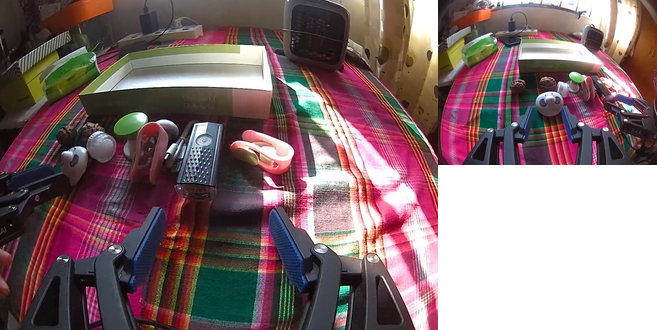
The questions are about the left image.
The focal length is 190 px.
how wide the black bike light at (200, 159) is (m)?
0.025 m.
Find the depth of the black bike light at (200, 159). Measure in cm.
13.2 cm.
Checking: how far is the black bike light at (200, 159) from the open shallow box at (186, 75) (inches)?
7.4 in.
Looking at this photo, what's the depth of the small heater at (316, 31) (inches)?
9.2 in.
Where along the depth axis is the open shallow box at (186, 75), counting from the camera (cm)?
26.7 cm.
